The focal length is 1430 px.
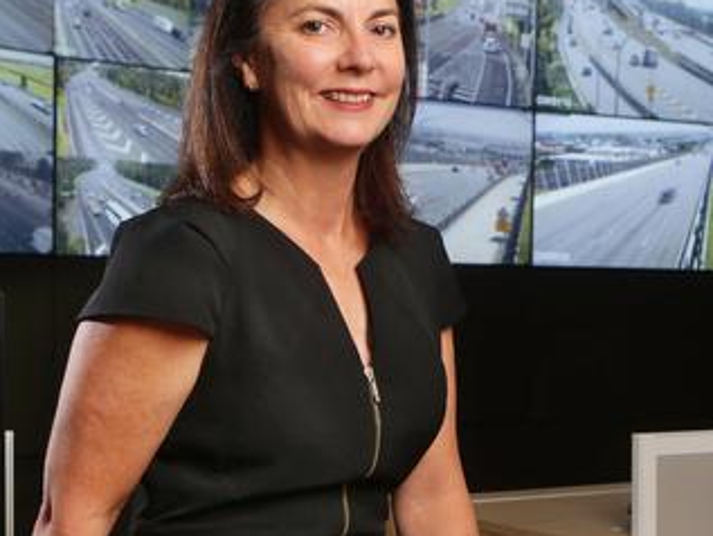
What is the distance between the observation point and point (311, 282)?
1319 millimetres

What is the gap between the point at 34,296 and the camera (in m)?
3.14

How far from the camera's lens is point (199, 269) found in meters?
1.24

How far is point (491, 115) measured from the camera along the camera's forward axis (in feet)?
12.6

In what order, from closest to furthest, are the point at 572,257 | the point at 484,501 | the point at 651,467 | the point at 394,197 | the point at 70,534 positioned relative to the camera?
the point at 70,534 → the point at 394,197 → the point at 651,467 → the point at 484,501 → the point at 572,257

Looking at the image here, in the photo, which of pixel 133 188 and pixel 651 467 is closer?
pixel 651 467

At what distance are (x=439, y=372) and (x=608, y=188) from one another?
2.73 metres

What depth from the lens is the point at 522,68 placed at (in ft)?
12.8

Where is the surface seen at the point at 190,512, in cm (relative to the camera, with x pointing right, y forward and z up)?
(-15, 124, -21)

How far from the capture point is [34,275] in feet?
10.3

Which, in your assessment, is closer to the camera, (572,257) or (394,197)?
(394,197)

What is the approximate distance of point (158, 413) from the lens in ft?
3.98

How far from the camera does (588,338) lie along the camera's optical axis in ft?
13.7

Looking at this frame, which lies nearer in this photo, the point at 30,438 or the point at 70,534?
the point at 70,534

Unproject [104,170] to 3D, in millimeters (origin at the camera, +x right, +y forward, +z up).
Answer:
(-547, 3122, 212)

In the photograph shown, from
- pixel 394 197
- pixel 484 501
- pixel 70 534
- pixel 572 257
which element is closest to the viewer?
pixel 70 534

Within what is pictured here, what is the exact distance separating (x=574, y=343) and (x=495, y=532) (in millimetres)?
1550

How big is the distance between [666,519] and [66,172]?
4.74ft

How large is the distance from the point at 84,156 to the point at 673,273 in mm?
1987

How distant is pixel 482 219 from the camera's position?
381 cm

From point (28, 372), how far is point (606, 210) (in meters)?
1.74

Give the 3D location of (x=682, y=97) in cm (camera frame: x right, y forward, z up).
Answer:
(96, 423, 50)

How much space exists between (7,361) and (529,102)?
5.33 ft
